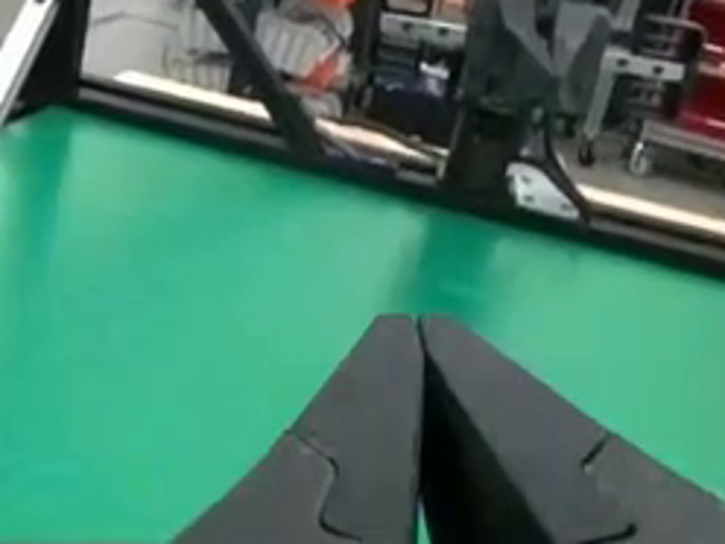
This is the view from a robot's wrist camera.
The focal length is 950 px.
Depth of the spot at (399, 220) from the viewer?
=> Estimated at 69.0 cm.
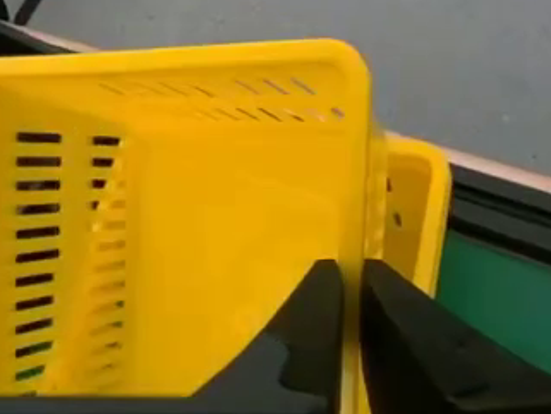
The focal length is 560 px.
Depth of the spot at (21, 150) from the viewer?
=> Estimated at 13.6 cm.
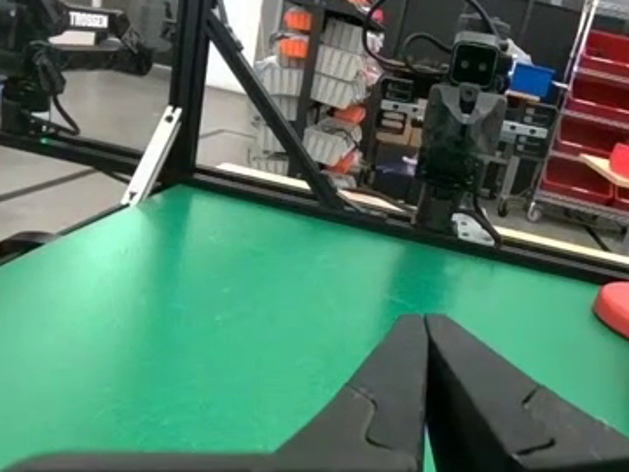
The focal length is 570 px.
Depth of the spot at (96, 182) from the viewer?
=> Estimated at 333.3 cm.
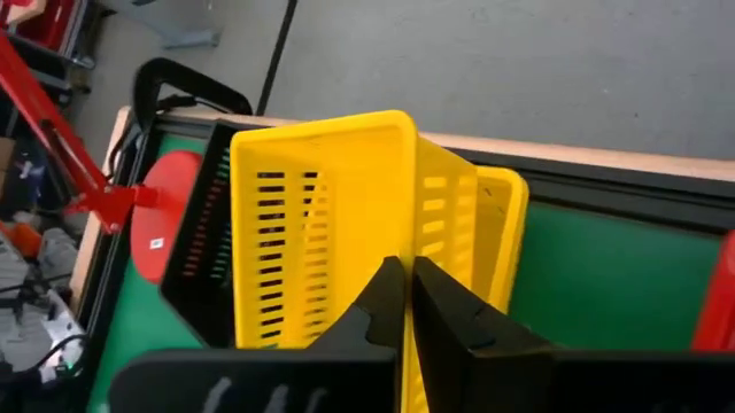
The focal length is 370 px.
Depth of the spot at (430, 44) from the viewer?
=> Estimated at 127.6 cm.
